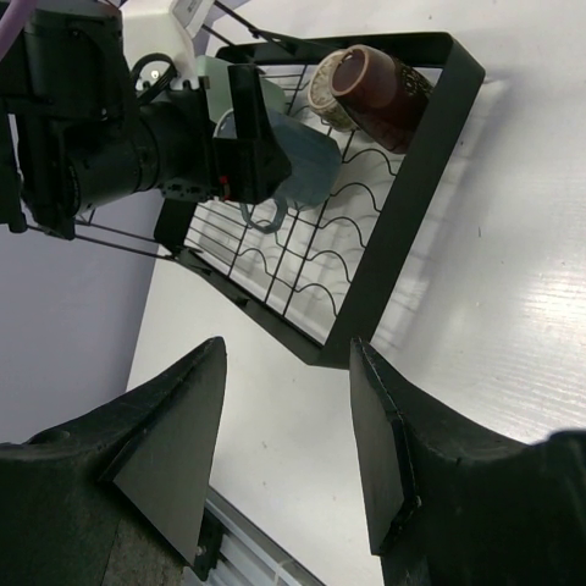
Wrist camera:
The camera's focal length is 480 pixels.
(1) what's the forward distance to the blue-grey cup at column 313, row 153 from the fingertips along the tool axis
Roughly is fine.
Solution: 321 mm
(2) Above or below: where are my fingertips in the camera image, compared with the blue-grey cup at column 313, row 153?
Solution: below
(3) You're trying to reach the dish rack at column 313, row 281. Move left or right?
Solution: right
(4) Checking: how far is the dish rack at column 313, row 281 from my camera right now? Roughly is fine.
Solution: 505 mm
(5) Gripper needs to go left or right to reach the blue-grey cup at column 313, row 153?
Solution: right
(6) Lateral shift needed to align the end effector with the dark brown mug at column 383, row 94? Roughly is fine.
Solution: right by 67 mm
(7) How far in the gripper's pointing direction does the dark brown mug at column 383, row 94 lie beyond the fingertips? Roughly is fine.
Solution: 276 mm
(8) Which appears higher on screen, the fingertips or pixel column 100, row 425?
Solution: the fingertips
